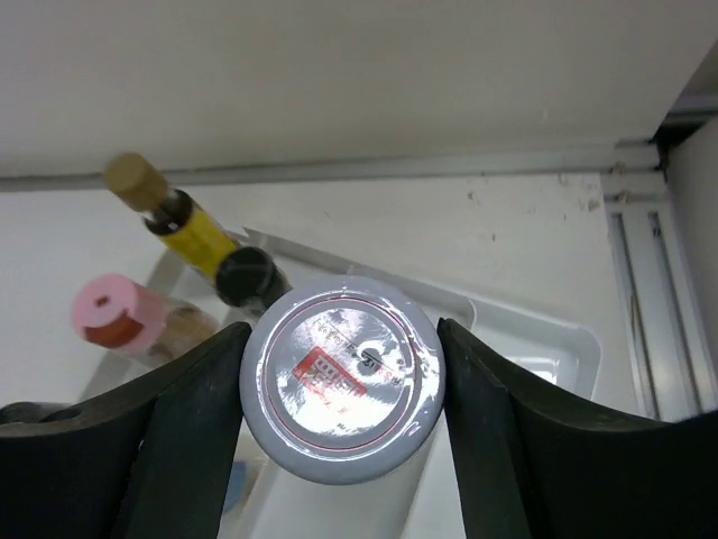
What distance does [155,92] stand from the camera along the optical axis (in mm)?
369

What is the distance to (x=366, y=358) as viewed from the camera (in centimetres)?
12.6

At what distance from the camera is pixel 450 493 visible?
30.3cm

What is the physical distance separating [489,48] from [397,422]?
29.3 centimetres

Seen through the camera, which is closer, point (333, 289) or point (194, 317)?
point (333, 289)

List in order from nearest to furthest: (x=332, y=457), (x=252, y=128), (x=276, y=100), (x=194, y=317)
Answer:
(x=332, y=457) → (x=194, y=317) → (x=276, y=100) → (x=252, y=128)

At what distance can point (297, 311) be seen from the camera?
0.433 feet

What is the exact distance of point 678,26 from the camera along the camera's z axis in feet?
0.963

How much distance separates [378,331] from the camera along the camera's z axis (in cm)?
12.7

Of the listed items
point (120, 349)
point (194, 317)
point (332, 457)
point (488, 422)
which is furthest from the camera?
point (194, 317)

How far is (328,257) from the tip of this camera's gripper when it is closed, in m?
0.216

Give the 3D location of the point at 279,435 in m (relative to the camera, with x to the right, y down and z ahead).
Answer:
(-0.023, 0.045, 0.123)

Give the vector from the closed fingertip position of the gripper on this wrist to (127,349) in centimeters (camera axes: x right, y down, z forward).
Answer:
(-15.0, 3.2, 14.2)

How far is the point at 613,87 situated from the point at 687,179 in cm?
11.2

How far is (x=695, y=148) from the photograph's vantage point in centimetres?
37.7

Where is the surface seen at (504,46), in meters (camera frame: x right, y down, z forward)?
(0.102, -0.161, 0.314)

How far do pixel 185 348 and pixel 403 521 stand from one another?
0.200 metres

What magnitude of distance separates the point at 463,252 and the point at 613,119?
0.560 feet

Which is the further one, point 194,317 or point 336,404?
point 194,317

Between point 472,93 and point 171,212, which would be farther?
point 472,93

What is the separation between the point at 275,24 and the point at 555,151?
0.272 metres

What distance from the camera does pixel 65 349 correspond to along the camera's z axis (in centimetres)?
39.7

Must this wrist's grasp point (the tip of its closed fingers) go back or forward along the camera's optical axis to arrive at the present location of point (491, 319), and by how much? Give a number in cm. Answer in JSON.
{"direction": "forward", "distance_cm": 17.9}

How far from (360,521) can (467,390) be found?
0.815ft

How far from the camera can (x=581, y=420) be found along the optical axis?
6.5 centimetres

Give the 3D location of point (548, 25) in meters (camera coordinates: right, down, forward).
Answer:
(0.126, -0.167, 0.297)

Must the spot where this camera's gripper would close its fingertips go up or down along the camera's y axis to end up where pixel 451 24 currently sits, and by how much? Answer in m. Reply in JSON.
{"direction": "up", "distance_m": 0.188}
